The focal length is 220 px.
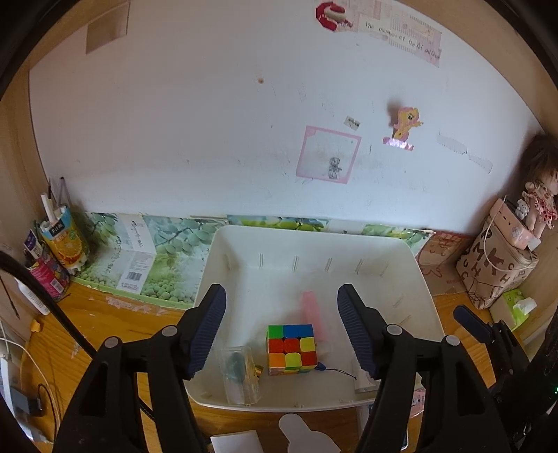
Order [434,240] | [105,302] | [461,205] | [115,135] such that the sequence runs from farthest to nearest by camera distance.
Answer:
[434,240], [461,205], [105,302], [115,135]

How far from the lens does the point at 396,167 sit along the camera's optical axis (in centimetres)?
26.0

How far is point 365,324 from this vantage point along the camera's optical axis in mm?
82

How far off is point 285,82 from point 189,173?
6.69 inches

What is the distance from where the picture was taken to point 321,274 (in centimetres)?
36.8

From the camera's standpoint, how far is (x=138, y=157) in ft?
0.796

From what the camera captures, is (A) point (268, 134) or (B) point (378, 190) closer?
(A) point (268, 134)

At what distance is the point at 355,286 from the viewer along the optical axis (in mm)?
355

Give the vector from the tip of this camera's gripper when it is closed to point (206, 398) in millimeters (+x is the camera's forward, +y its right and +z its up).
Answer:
(44, -80, -147)

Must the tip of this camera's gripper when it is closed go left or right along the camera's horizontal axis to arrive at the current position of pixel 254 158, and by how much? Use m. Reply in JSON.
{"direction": "left", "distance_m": 0.031}

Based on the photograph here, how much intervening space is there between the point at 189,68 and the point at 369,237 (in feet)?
1.136

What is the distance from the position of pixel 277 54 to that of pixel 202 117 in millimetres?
114

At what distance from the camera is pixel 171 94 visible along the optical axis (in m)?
0.191

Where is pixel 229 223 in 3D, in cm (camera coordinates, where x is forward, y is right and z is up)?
(31.9, -7.6, 1.5)

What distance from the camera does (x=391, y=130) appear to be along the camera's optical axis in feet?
0.739

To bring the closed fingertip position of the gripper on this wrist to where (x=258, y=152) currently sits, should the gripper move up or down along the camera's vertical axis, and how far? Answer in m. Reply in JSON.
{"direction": "up", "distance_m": 0.135}

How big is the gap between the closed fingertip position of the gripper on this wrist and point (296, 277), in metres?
0.235

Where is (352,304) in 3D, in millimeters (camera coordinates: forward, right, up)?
(96, 35, -35)

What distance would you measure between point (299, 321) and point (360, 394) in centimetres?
14.6

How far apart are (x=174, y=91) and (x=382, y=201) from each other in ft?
1.062

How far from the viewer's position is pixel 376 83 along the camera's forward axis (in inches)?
7.33

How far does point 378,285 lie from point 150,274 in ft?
1.368

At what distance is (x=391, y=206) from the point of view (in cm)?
30.3

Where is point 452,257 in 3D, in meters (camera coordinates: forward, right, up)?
(0.396, 0.422, -0.059)

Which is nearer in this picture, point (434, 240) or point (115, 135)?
point (115, 135)

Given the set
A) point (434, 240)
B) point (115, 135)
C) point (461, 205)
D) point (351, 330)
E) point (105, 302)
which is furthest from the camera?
point (434, 240)

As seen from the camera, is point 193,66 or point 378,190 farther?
point 378,190
